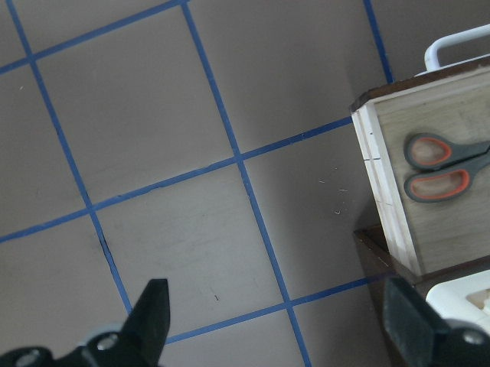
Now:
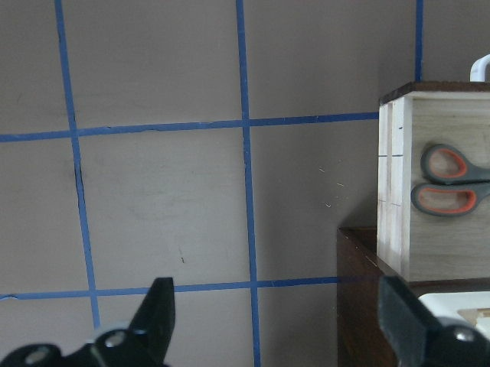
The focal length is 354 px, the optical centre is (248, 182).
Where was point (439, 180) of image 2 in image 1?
[427, 168]
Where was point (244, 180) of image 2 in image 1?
[252, 209]
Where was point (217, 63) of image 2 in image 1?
[198, 111]
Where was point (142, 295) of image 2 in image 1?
[189, 339]
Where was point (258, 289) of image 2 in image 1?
[294, 308]
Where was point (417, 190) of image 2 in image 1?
[408, 183]
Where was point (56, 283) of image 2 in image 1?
hidden
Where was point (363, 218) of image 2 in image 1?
[374, 216]
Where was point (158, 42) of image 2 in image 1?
[141, 108]
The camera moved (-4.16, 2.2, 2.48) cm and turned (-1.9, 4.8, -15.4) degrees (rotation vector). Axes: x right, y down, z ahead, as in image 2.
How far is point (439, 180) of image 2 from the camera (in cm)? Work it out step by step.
Same point in image 1: (427, 168)
Lens distortion: small
With the camera's turn undone = (427, 168) rotated by (1.9, -4.8, 15.4) degrees = (390, 200)
Parallax in x = 390 − 439 = -49 px
Pixels from centre = 390 − 248 = 142 px
Depth = (focal length × move right − pixels from centre × move ahead) ÷ parallax = (354 × (-4.16) − 142 × 2.48) ÷ (-49) = (-1472.64 − 352.16) ÷ (-49) = -1824.8 ÷ (-49) = 37.2 cm
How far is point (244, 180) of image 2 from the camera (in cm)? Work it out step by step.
Same point in image 1: (252, 209)
Lens distortion: small
With the camera's turn undone = (252, 209) rotated by (1.9, -4.8, 15.4) degrees = (217, 194)
Parallax in x = 217 − 244 = -27 px
Pixels from centre = 217 − 248 = -31 px
Depth = (focal length × move right − pixels from centre × move ahead) ÷ parallax = (354 × (-4.16) − (-31) × 2.48) ÷ (-27) = (-1472.64 − (-76.88)) ÷ (-27) = -1395.76 ÷ (-27) = 51.7 cm
